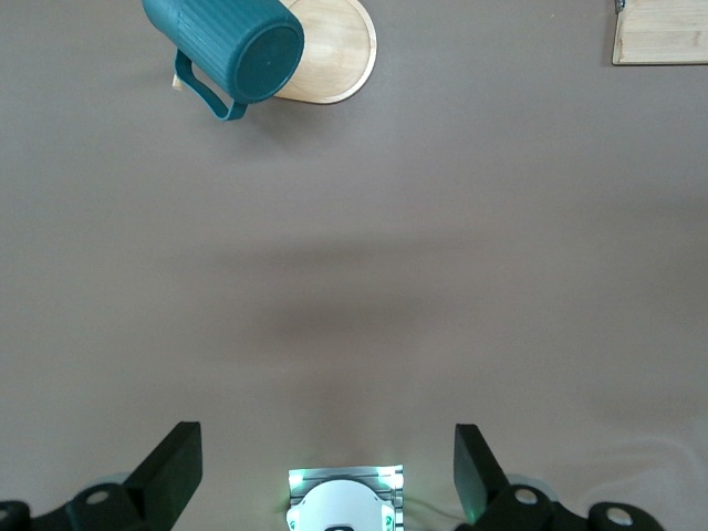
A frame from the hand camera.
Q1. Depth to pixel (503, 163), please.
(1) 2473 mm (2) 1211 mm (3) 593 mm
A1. 3

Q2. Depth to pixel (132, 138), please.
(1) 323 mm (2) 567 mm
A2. 2

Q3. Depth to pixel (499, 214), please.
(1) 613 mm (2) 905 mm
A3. 1

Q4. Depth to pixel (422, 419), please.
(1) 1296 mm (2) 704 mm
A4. 2

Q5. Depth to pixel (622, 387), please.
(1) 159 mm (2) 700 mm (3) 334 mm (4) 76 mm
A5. 2

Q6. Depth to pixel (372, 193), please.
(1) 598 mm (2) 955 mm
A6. 1

